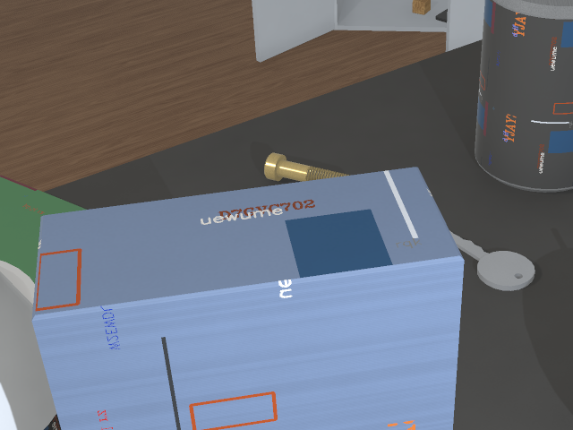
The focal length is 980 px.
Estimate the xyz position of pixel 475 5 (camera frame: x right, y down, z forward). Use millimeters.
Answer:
(443, -489, 2284)

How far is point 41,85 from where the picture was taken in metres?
2.318

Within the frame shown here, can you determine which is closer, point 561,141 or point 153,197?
point 561,141

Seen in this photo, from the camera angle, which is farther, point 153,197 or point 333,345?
point 153,197

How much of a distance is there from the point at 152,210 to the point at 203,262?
0.082 ft

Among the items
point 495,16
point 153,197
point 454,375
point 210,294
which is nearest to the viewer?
point 210,294

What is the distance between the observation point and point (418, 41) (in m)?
2.403

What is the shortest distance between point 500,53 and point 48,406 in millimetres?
320

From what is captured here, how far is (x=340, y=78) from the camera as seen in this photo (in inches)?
89.29

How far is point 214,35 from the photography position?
2.495 meters

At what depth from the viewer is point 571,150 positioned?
521 millimetres

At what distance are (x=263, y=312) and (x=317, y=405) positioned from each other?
0.033m

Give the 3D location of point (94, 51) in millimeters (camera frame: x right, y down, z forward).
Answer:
(-483, -411, 2455)

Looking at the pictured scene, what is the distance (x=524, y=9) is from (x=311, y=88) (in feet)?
5.786

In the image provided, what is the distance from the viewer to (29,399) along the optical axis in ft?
0.891

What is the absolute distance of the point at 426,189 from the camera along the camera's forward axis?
0.233 m

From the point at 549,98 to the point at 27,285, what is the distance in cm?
28.1

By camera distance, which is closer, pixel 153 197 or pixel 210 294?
pixel 210 294

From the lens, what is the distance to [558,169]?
0.527m

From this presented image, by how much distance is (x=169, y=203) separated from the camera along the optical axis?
0.234 meters

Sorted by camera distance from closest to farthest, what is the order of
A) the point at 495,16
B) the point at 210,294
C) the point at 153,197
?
1. the point at 210,294
2. the point at 495,16
3. the point at 153,197

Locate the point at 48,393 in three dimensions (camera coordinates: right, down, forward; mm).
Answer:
(-68, 51, 280)

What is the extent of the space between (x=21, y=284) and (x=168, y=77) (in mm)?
1975
